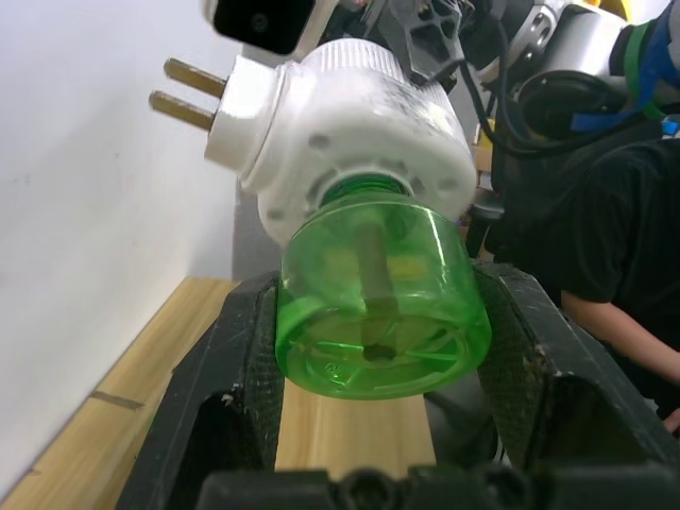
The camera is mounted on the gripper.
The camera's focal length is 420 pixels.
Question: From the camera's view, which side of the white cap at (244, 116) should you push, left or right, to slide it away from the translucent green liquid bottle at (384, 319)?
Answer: right

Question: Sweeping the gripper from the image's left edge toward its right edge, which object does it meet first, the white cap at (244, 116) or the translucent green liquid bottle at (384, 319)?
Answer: the white cap

